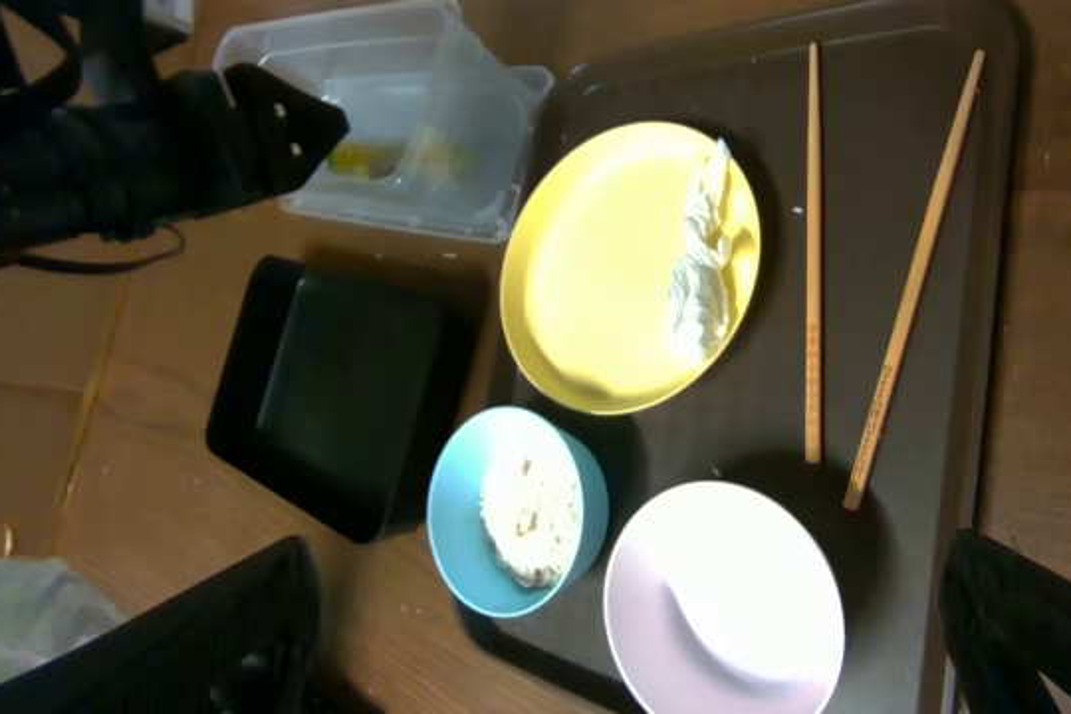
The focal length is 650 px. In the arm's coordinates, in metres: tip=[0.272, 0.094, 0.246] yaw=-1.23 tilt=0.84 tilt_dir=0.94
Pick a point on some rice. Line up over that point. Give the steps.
Rice: at (532, 498)
Where the gripper would land: (901, 534)
Offset right in the image ≈ -0.212 m
Offset up in the image ≈ 0.017 m
Image right, in the arm's axes = (cos(yaw), sin(yaw)) = (cos(-1.23), sin(-1.23)) = (0.334, -0.942)
Image up, in the arm's axes = (-sin(yaw), cos(yaw)) = (0.942, 0.334)
Move = offset right × image right + offset up × image up = -0.212 × (0.334, -0.942) + 0.017 × (0.942, 0.334) = (-0.055, 0.205) m
New position = tip + move = (0.272, 0.094) + (-0.055, 0.205) = (0.217, 0.299) m
Length of the move = √((-0.055)² + 0.205²) = 0.212 m
Lined up before moving (within 0.02 m)? 0.212 ≥ 0.02, so no
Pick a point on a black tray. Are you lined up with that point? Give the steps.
Black tray: at (722, 82)
Where the gripper would land: (901, 534)
Offset right in the image ≈ -0.078 m
Offset up in the image ≈ 0.270 m
Image right, in the arm's axes = (cos(yaw), sin(yaw)) = (cos(-1.23), sin(-1.23)) = (0.334, -0.942)
Image up, in the arm's axes = (-sin(yaw), cos(yaw)) = (0.942, 0.334)
Move = offset right × image right + offset up × image up = -0.078 × (0.334, -0.942) + 0.270 × (0.942, 0.334) = (0.228, 0.164) m
New position = tip + move = (0.272, 0.094) + (0.228, 0.164) = (0.500, 0.258) m
Length of the move = √(0.228² + 0.164²) = 0.281 m
Lined up (within 0.02 m)? 0.281 ≥ 0.02, so no
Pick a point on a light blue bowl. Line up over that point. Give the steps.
Light blue bowl: at (506, 435)
Where the gripper would land: (901, 534)
Offset right in the image ≈ -0.223 m
Offset up in the image ≈ 0.056 m
Image right, in the arm's axes = (cos(yaw), sin(yaw)) = (cos(-1.23), sin(-1.23)) = (0.334, -0.942)
Image up, in the arm's axes = (-sin(yaw), cos(yaw)) = (0.942, 0.334)
Move = offset right × image right + offset up × image up = -0.223 × (0.334, -0.942) + 0.056 × (0.942, 0.334) = (-0.022, 0.229) m
New position = tip + move = (0.272, 0.094) + (-0.022, 0.229) = (0.250, 0.323) m
Length of the move = √((-0.022)² + 0.229²) = 0.230 m
Lined up before moving (within 0.02 m)? 0.230 ≥ 0.02, so no
